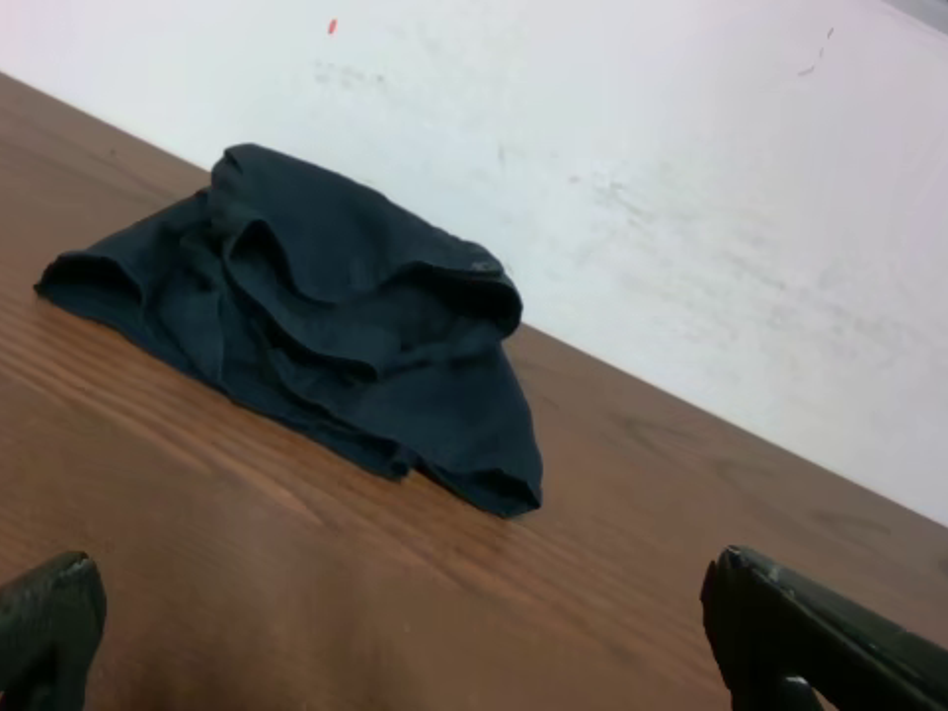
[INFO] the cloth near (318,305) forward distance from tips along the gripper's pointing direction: 12 in.
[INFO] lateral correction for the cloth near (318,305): Left.
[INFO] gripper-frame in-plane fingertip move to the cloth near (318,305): 2 in to the left, 3 in down.
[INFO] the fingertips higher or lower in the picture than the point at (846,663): Higher.
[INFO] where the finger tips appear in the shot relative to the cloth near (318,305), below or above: Below.
